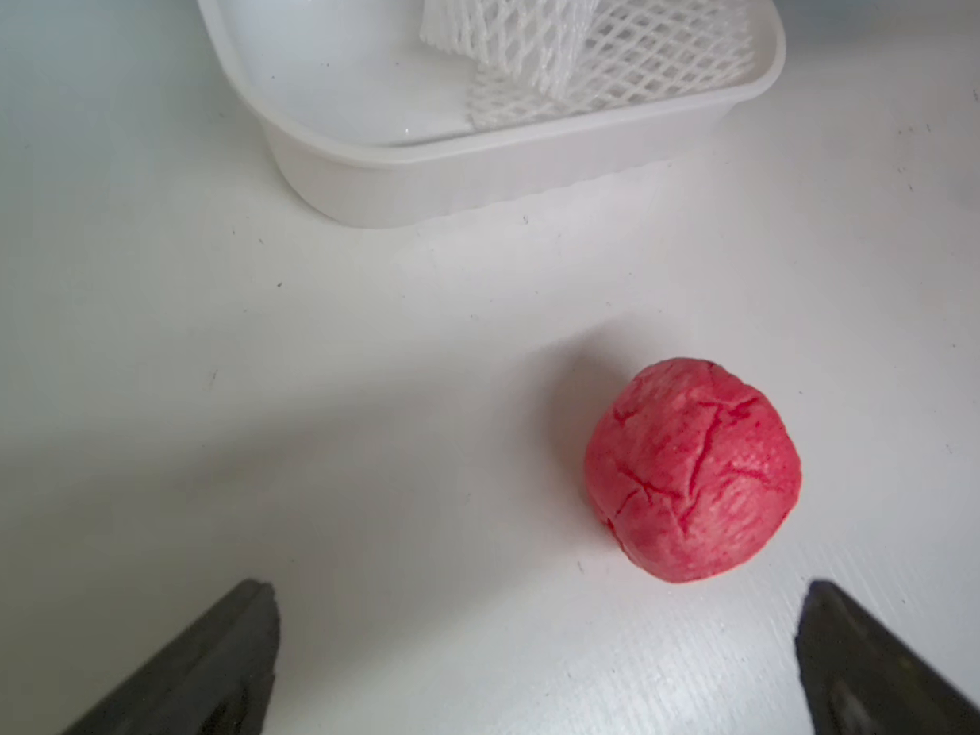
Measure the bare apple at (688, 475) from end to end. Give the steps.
True span ~ 6.8 cm
Endpoints: (626, 554), (757, 389)
Span in the image = sqrt((757 - 626)**2 + (554 - 389)**2) = 211 px
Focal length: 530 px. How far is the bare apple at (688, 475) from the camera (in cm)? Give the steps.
Depth = focal length * true span / span in the image = 530 * 6.8 / 211 = 17.1 cm
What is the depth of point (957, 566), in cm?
25.5
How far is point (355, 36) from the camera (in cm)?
25.0
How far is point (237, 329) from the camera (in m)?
0.193
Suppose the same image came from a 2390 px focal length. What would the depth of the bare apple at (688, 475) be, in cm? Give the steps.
Depth = focal length * true span / span in the image = 2390 * 6.8 / 211 = 77.0 cm
